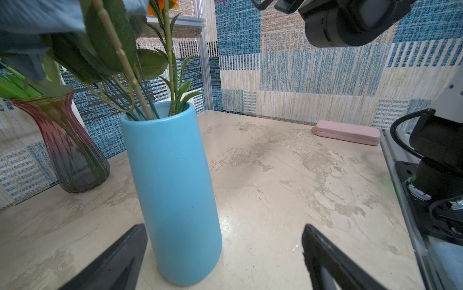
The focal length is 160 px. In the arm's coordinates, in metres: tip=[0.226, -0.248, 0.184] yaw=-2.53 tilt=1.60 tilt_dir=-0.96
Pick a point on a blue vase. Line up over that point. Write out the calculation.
Blue vase: pixel (166, 153)
Where the gripper would land: below the picture
Error right in the picture ≈ -0.048 m
Error up in the picture ≈ 0.065 m
Picture right, in the arm's axes = (cos(yaw), sin(yaw)) = (cos(-2.53), sin(-2.53)) = (-0.819, -0.574)
Picture up, in the arm's axes = (-sin(yaw), cos(yaw)) = (0.574, -0.819)
Move = error right * picture right + error up * picture up = -0.048 * (-0.819, -0.574) + 0.065 * (0.574, -0.819) = (0.077, -0.026) m
New position = tip + move = (0.226, -0.248) + (0.077, -0.026) = (0.303, -0.274) m
Length of the move = sqrt(0.077^2 + (-0.026)^2) = 0.081 m
Lined up to begin with (within 0.02 m)? 0.081 >= 0.02, so no
